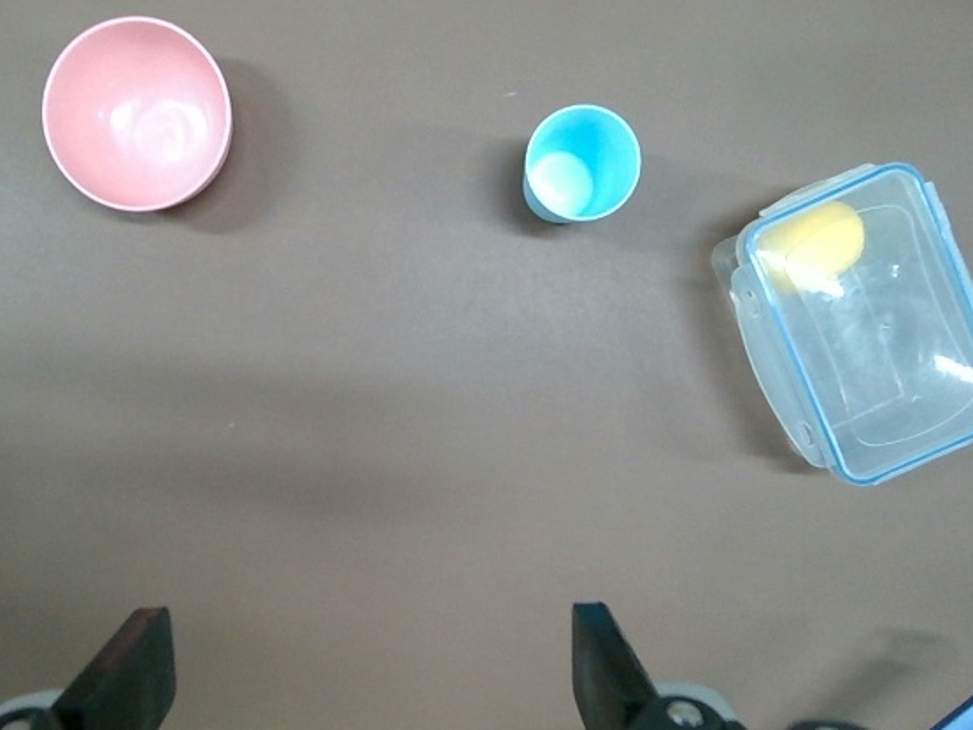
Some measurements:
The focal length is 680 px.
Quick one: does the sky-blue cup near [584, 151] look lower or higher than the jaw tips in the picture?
Higher
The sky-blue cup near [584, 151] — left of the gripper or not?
No
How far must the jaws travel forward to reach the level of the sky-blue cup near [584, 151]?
36.4 centimetres
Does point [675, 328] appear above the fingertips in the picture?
Yes
